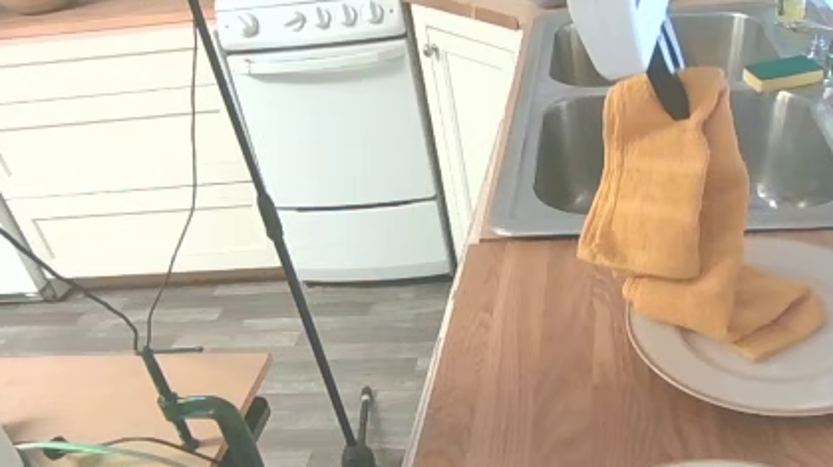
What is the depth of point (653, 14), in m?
0.603
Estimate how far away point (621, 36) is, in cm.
56.2
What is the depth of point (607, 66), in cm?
58.1
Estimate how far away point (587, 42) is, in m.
0.574
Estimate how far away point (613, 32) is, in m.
0.562
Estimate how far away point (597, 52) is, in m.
0.576
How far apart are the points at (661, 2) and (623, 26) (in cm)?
8.6
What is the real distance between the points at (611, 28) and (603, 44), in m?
0.014
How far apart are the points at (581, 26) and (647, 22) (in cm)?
5.6
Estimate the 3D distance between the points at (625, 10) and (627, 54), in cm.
3.3
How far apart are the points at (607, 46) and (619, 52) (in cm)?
1.0
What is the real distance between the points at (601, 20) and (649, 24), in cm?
5.1
